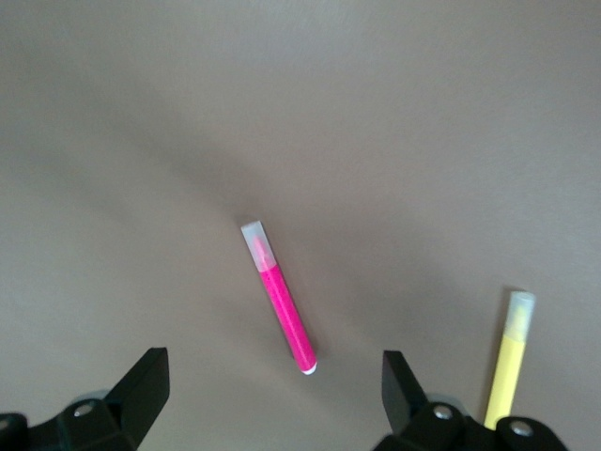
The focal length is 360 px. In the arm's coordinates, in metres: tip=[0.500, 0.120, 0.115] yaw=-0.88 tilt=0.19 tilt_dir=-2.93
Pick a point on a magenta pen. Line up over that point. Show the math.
Magenta pen: pixel (279, 298)
Going straight down, the gripper lands at: (300, 263)
Offset right in the image ~ -0.014 m
Offset up in the image ~ -0.022 m
Image right, in the arm's axes = (cos(yaw), sin(yaw)) = (cos(-0.88), sin(-0.88)) = (0.637, -0.771)
Image up, in the arm's axes = (-sin(yaw), cos(yaw)) = (0.771, 0.637)
Move = offset right * image right + offset up * image up = -0.014 * (0.637, -0.771) + (-0.022) * (0.771, 0.637) = (-0.026, -0.003) m
New position = tip + move = (0.500, 0.120) + (-0.026, -0.003) = (0.474, 0.117) m
Distance to move = sqrt((-0.026)**2 + (-0.003)**2) = 0.026 m
Already lined up (within 0.02 m)? 0.026 >= 0.02, so no
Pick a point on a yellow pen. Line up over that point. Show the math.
Yellow pen: pixel (507, 366)
Going straight down, the gripper lands at: (300, 263)
Offset right in the image ~ 0.157 m
Offset up in the image ~ -0.078 m
Image right, in the arm's axes = (cos(yaw), sin(yaw)) = (cos(-0.88), sin(-0.88)) = (0.637, -0.771)
Image up, in the arm's axes = (-sin(yaw), cos(yaw)) = (0.771, 0.637)
Move = offset right * image right + offset up * image up = 0.157 * (0.637, -0.771) + (-0.078) * (0.771, 0.637) = (0.040, -0.171) m
New position = tip + move = (0.500, 0.120) + (0.040, -0.171) = (0.540, -0.051) m
Distance to move = sqrt(0.040**2 + (-0.171)**2) = 0.176 m
Already lined up (within 0.02 m)? 0.176 >= 0.02, so no
